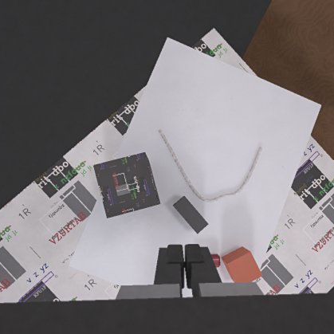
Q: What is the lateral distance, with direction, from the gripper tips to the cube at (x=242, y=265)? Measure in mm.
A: Right: 105 mm
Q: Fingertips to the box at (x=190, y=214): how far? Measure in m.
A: Approx. 0.241 m
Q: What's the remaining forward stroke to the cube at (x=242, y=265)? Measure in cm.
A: Approx. 22.7 cm
